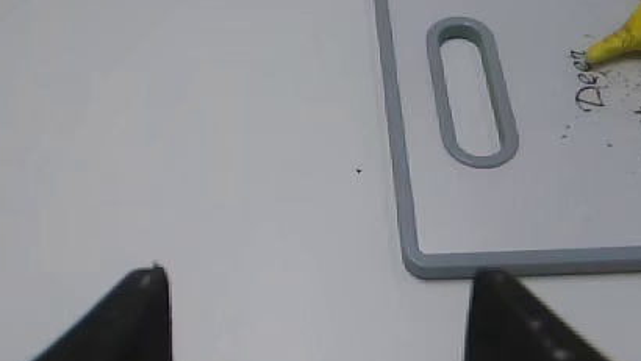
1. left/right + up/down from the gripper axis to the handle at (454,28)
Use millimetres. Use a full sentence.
The alignment correction needed for the handle at (454,28) in the end effector's frame is 86 millimeters right and 37 millimeters down.
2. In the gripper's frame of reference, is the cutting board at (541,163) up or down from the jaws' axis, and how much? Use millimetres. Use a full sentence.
The up/down move of the end effector in its own frame that lines it up with the cutting board at (541,163) is 87 millimeters down.
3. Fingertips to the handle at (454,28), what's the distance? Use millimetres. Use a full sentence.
Distance from the claw tips to the handle is estimated at 368 millimeters.
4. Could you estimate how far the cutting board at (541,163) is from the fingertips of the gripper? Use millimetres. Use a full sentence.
Measured from the fingertips, the cutting board is 305 millimeters away.
